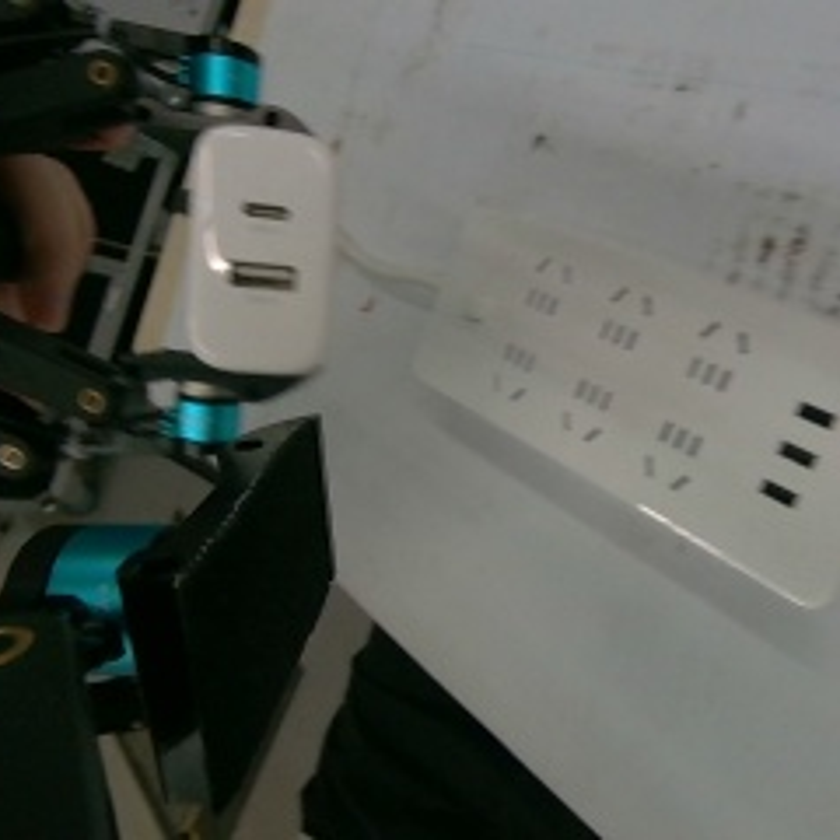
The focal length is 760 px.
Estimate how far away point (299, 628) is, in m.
0.093
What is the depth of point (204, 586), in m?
0.071
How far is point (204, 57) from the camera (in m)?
0.162
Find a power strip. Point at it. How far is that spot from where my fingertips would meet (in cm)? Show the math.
Where the fingertips would meet: at (580, 463), depth ≈ 11.2 cm
Power strip: at (694, 393), depth ≈ 27.2 cm
Ahead = object depth − fingertip depth = 27.2 − 11.2 = 16.0 cm
Right of the fingertips ≈ 5.4 cm
Down from the fingertips ≈ -1.6 cm
Straight-line distance = √(ahead² + right² + down²) = √(16.0² + 5.4² + (-1.6)²) = 17.0 cm
